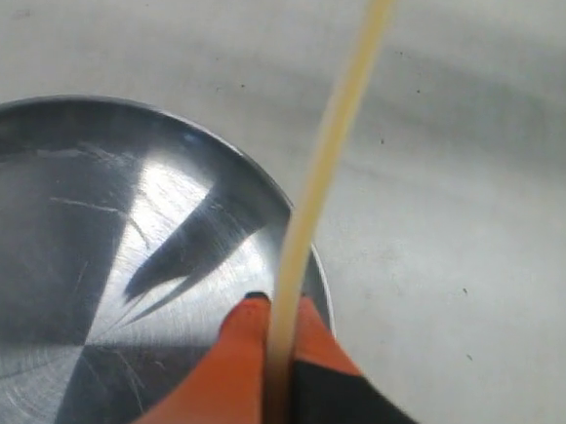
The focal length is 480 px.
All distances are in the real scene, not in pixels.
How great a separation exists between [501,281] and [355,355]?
11.1 centimetres

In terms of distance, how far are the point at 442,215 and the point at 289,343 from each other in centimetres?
24.3

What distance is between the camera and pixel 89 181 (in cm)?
25.7

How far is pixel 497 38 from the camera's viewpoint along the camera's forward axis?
361 mm

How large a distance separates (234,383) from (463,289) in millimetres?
258

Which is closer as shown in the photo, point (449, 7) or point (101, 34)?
point (101, 34)

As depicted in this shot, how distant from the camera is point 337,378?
80 mm

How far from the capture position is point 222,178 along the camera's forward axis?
0.895ft

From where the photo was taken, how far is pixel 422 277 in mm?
298

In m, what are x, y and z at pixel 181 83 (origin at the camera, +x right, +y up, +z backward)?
(-0.061, 0.078, -0.287)

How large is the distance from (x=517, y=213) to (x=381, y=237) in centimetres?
10.3

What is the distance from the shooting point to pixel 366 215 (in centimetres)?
29.8

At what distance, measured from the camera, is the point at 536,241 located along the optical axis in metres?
0.327

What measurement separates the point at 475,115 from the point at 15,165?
291 mm

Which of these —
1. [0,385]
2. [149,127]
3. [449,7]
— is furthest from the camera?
[449,7]

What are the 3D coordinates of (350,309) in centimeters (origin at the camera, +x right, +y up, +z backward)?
(3.9, -5.6, -28.2)

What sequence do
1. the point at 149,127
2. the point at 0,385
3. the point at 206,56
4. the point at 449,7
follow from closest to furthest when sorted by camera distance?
the point at 0,385
the point at 149,127
the point at 206,56
the point at 449,7

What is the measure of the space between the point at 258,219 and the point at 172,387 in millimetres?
98

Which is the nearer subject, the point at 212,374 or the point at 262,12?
the point at 212,374

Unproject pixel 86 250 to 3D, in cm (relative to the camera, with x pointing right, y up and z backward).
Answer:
(-10.2, -2.0, -25.0)

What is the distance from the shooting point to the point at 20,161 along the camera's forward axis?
0.248 m

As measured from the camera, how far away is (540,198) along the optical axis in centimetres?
33.7

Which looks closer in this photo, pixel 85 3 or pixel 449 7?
pixel 85 3
